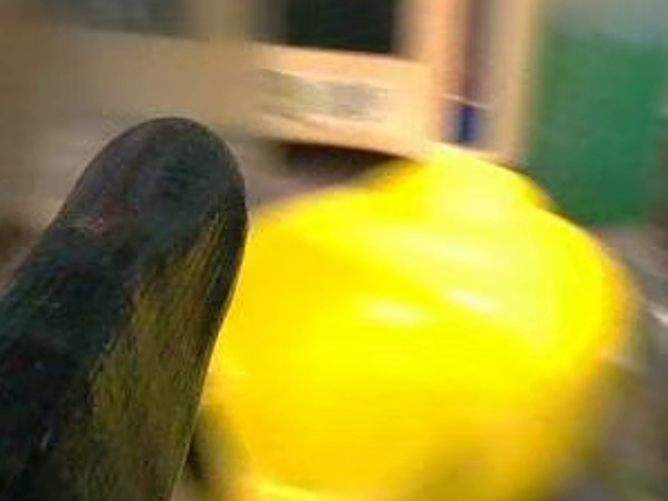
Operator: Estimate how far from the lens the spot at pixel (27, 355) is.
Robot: 6.8 cm
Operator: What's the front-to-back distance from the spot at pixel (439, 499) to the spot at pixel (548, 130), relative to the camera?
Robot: 17.3 cm
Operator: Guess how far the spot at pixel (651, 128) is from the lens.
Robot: 35.0 cm
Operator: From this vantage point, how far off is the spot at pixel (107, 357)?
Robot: 6.9 cm
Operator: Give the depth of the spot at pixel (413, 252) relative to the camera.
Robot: 24.0 cm
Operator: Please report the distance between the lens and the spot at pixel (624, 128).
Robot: 34.5 cm
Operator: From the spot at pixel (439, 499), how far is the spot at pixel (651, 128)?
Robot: 22.3 cm
